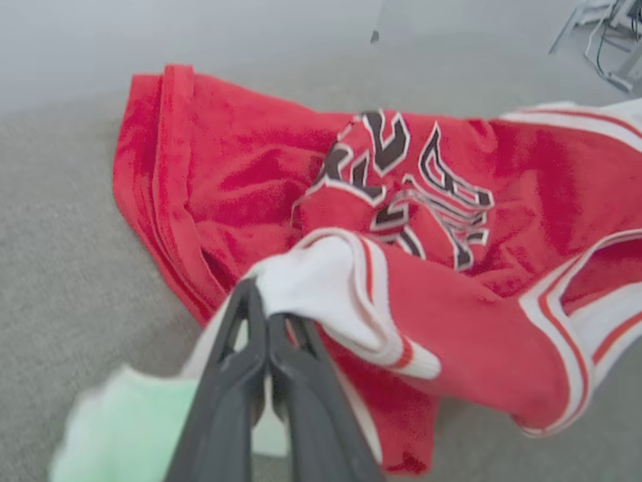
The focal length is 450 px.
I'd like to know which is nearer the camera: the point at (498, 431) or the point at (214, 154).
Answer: Closer: the point at (498, 431)
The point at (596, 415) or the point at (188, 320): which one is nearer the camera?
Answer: The point at (188, 320).
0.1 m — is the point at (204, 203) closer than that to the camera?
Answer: No
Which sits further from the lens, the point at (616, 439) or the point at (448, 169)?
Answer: That's the point at (448, 169).
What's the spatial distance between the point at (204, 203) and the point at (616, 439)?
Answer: Somewhere around 0.236 m.
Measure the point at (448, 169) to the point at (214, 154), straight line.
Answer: The distance is about 0.146 m.
